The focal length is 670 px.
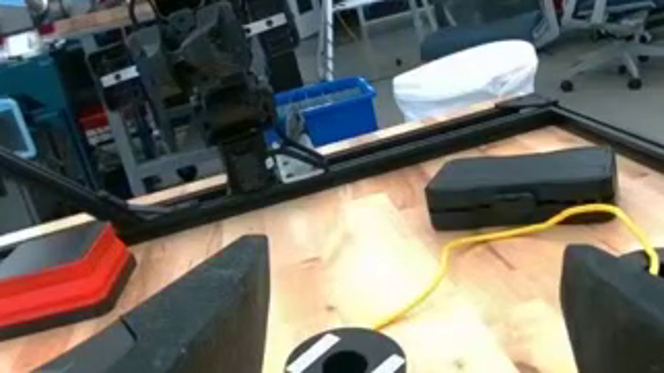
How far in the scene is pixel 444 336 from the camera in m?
0.443

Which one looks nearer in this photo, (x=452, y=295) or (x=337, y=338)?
(x=337, y=338)

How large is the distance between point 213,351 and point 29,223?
2.868 metres

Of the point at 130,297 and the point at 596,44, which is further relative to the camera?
the point at 596,44

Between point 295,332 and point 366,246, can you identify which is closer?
point 295,332

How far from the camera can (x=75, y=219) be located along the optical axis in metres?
0.852

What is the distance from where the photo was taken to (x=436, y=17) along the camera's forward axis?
3.092 meters

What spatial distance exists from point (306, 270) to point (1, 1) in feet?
7.385

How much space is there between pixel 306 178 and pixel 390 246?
20.2 cm

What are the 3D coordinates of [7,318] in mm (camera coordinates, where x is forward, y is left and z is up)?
(604, 285, -115)

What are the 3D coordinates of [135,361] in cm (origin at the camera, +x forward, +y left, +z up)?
(6.7, 1.9, -1.7)

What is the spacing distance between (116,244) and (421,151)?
0.349 meters

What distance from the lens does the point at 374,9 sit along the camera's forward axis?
4983mm

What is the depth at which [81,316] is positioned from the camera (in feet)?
1.978

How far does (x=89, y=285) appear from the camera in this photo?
1.985ft

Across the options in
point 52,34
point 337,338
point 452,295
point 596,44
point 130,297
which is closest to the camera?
point 337,338

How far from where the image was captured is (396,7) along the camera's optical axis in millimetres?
4999

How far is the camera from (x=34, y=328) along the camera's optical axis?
604 millimetres

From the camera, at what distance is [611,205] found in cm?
54.0

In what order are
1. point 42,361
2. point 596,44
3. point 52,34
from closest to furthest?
point 42,361, point 52,34, point 596,44

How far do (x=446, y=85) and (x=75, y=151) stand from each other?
4.797 feet

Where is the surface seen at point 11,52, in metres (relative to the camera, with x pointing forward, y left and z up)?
(2.517, 1.197, 0.504)

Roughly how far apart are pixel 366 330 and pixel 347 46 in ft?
15.302
